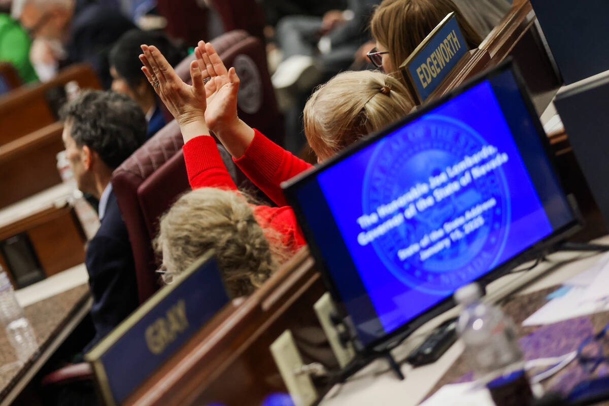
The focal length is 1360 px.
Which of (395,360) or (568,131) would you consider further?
(568,131)

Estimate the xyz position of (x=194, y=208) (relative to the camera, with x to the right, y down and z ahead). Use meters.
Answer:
(-0.19, 0.01, 2.39)

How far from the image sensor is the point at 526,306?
2.40m

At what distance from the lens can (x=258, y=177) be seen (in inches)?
134

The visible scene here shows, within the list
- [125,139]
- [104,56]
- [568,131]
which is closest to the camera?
[568,131]

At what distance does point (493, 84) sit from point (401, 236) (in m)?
0.44

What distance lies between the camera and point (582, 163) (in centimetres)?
267

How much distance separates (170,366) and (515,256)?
2.63 feet

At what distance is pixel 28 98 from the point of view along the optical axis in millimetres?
7805

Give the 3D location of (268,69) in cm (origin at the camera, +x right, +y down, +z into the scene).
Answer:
(-17, -62, 634)

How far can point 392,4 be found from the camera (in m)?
4.14

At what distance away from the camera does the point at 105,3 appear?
38.4ft

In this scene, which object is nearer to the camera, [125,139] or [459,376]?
[459,376]

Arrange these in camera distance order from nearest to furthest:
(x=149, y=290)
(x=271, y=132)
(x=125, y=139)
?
(x=149, y=290)
(x=125, y=139)
(x=271, y=132)

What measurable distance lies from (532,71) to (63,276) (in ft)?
9.10

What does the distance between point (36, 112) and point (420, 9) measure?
4257 mm

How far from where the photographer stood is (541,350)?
2.10 m

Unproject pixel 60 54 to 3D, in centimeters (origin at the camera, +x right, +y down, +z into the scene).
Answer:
(-180, -109, 999)

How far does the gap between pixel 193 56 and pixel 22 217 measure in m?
1.04

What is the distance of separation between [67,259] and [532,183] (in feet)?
12.2

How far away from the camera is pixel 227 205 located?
2.40 meters

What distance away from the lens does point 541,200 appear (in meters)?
2.49

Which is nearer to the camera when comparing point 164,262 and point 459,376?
point 459,376
